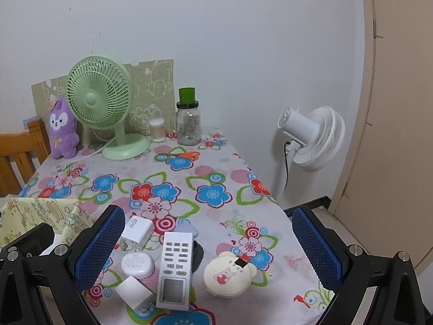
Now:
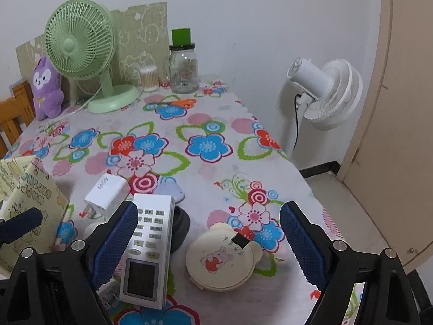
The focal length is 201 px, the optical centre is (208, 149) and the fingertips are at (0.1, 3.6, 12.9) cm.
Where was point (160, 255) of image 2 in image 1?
[186, 272]
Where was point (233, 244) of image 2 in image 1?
[236, 265]
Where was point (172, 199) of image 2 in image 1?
[193, 235]
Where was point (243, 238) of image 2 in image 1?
[242, 261]
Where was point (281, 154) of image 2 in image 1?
[270, 199]
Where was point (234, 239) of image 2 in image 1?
[236, 262]
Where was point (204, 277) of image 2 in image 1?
[216, 288]
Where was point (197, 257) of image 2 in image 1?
[211, 274]
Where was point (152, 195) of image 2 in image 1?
[176, 232]
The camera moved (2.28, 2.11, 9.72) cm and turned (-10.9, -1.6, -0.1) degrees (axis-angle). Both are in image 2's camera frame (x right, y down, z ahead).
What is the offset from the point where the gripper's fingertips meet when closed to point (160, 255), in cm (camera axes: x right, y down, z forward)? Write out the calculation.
Match in image 1: (186, 272)
Lens distortion: too large to triangulate
Depth by eye ≈ 16.8 cm
Right of the camera ≈ -4.6 cm
Down from the camera ≈ 10.1 cm
From the fingertips = (right, down, depth) - fingertips = (-4.6, 10.1, 16.8) - (0.1, 3.6, 12.9) = (-4.7, 6.5, 3.9) cm
Between the fingers? no
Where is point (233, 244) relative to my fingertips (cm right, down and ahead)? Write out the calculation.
Match in image 1: (236, 265)
Lens distortion: too large to triangulate
Depth by eye ≈ 20.1 cm
Right of the camera ≈ 2.7 cm
Down from the camera ≈ 10.4 cm
From the fingertips = (right, down, depth) - fingertips = (2.7, 10.4, 20.1) - (0.1, 3.6, 12.9) = (2.6, 6.8, 7.2) cm
Between the fingers? no
